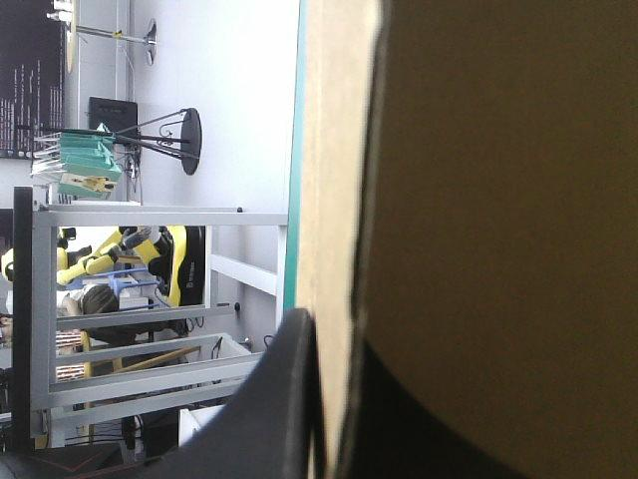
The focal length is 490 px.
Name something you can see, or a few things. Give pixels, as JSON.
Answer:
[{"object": "board", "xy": [335, 151]}]

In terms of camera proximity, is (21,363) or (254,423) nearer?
(254,423)

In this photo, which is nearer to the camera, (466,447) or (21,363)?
(466,447)

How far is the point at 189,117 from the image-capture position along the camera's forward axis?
3609mm

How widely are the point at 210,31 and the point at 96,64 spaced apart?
194.2 cm

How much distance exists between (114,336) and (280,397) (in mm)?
3095

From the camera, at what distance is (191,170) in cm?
353.0

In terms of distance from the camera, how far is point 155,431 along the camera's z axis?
103.00 inches

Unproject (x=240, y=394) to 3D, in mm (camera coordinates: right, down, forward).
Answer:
(-12, 29, 80)

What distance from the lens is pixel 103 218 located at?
1.558 m

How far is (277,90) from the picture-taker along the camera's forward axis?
2.498 meters

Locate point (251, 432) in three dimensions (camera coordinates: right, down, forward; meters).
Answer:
(-0.009, 0.030, 0.069)

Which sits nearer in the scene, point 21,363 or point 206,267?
point 21,363

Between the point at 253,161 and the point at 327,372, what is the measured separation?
2659 mm

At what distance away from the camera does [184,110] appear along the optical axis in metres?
3.689

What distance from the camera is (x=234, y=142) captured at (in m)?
2.941

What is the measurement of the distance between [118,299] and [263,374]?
135.02 inches

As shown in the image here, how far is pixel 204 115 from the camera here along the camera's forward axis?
3381 mm
